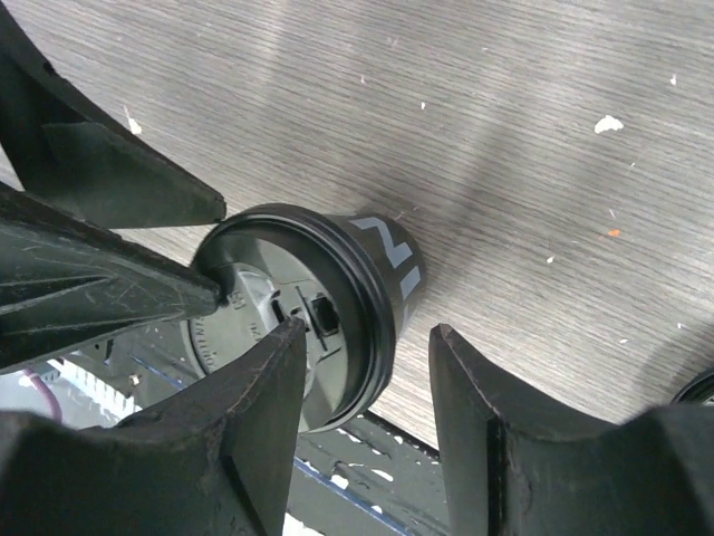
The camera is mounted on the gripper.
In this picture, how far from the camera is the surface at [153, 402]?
Maybe 371 mm.

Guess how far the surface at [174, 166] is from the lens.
The surface at [174, 166] sits about 200 mm away.

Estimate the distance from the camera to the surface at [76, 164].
The surface at [76, 164] sits about 191 mm away.

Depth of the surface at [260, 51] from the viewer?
Depth: 265 mm.

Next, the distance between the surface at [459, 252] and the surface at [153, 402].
Around 267 mm, point to point.

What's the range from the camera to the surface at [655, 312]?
207 mm from the camera.

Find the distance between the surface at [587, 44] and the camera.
That's 195 mm.

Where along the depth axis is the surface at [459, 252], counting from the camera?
The surface at [459, 252] sits about 241 mm away.

